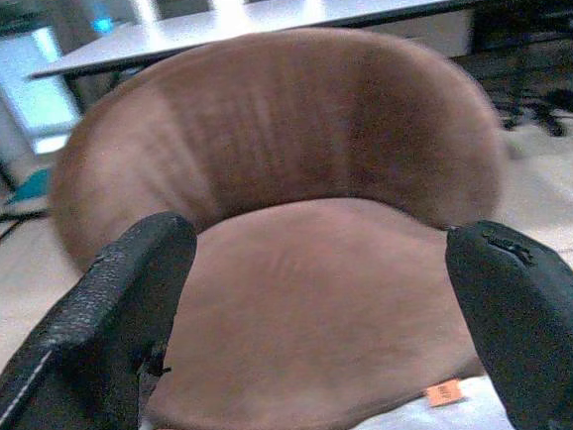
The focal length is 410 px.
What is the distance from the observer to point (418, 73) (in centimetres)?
75.3

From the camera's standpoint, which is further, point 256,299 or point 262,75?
point 262,75

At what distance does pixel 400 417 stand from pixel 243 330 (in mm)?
248

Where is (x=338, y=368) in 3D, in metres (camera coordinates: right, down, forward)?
(0.071, 0.210, 0.558)

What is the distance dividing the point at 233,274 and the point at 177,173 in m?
0.259

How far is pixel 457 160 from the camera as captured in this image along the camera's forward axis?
0.696m

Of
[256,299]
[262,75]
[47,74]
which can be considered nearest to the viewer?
[256,299]

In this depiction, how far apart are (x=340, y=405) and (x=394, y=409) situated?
6.9 cm

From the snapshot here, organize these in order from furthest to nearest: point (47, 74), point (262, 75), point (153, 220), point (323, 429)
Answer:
point (47, 74) → point (262, 75) → point (323, 429) → point (153, 220)

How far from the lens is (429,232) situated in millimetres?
764

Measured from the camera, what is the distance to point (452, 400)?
51.7cm

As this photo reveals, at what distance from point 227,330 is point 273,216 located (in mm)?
319

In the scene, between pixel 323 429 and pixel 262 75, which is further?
pixel 262 75

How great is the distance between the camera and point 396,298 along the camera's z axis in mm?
625

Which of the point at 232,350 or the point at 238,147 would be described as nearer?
the point at 232,350

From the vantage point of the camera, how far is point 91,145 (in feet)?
2.438

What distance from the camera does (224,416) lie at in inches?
22.08

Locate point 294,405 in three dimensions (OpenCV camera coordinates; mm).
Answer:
(11, 254, 542)

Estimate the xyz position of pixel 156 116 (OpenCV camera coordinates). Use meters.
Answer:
(-0.268, -0.203, 0.822)

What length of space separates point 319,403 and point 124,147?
0.571 meters

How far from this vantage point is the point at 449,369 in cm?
54.7

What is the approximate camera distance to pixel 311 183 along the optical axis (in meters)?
0.907

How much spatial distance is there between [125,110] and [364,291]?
0.578 meters
